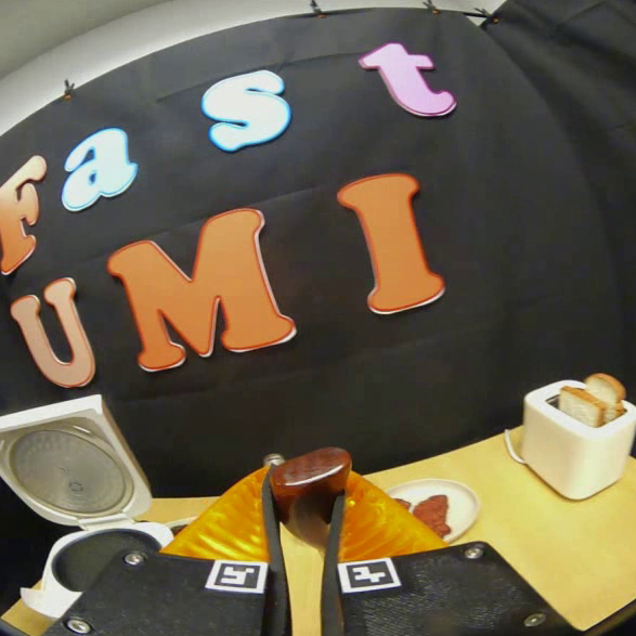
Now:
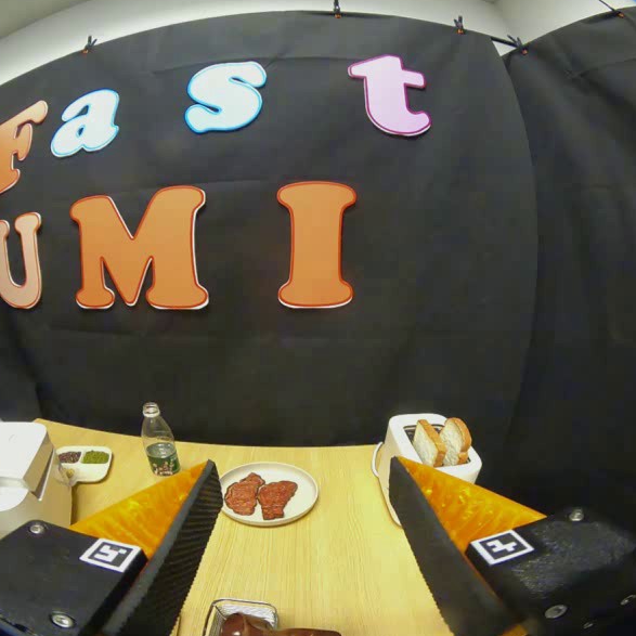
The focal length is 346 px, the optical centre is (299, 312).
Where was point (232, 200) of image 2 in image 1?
[291, 215]
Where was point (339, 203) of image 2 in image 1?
[404, 193]
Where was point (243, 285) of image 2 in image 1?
[326, 303]
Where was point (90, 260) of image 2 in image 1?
[145, 316]
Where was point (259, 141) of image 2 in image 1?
[299, 148]
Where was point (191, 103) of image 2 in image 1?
[212, 123]
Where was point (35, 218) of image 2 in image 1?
[67, 284]
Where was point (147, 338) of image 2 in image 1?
[233, 387]
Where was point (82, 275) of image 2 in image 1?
[141, 335]
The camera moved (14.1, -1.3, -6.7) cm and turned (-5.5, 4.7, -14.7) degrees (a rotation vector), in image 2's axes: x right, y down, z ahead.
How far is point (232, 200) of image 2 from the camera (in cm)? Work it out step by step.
In image 1: (291, 215)
Lens distortion: too large to triangulate
Depth by eye ≈ 70.1 cm
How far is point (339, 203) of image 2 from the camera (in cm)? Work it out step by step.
In image 1: (404, 193)
Lens distortion: too large to triangulate
Depth by eye ≈ 69.6 cm
